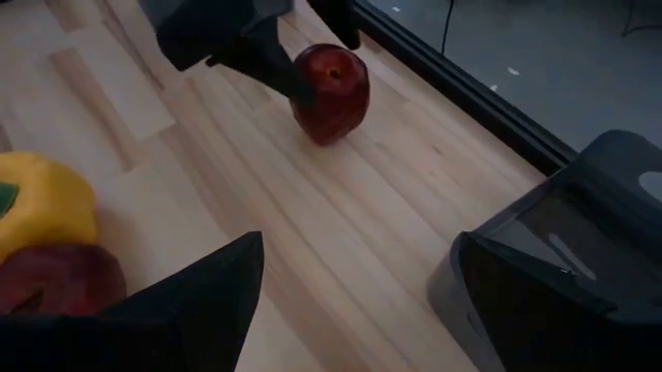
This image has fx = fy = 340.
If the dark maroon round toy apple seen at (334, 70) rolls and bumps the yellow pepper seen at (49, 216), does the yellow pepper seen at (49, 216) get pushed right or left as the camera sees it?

left

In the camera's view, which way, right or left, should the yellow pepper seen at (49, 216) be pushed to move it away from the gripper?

left

